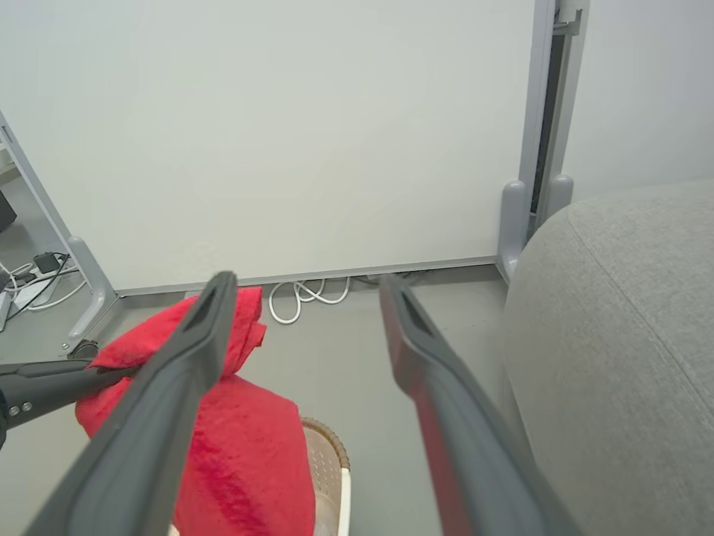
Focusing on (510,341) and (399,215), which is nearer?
(510,341)

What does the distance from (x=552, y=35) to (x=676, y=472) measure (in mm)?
596

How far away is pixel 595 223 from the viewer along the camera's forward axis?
37.7cm

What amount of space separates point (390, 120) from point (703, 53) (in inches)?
18.73

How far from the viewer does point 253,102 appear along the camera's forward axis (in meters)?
0.608

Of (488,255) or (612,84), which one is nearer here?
(612,84)

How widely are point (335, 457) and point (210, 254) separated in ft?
1.809

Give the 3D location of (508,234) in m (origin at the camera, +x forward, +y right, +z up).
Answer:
(0.757, 0.296, 0.067)

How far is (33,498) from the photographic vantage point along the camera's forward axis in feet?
1.690

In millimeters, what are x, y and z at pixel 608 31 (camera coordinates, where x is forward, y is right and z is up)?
(559, 371, 349)

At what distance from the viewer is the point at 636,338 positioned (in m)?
0.272

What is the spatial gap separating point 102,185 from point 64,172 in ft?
0.272

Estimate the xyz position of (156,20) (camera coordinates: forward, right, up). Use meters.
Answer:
(0.531, -0.319, 0.398)

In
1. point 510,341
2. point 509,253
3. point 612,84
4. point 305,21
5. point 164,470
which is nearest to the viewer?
point 164,470

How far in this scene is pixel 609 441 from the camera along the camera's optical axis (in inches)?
10.52

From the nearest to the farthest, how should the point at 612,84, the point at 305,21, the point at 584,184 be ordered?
1. the point at 305,21
2. the point at 612,84
3. the point at 584,184

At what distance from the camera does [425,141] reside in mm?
654

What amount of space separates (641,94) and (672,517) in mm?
639

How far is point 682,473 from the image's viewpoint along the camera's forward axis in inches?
8.34

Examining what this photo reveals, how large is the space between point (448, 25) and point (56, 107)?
702 mm

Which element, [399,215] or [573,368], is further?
[399,215]

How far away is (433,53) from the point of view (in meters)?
0.575

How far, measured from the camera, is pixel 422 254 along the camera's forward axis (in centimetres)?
78.9
